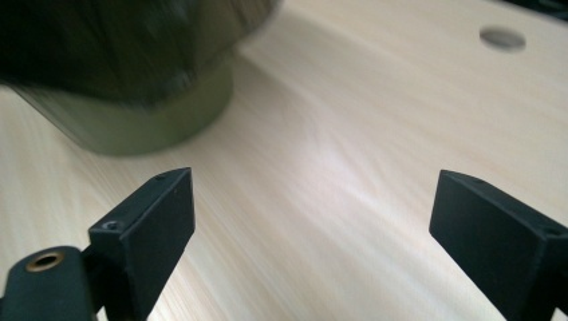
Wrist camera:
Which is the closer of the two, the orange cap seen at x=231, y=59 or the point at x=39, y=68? not in view
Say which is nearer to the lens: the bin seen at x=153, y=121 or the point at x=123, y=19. point at x=123, y=19
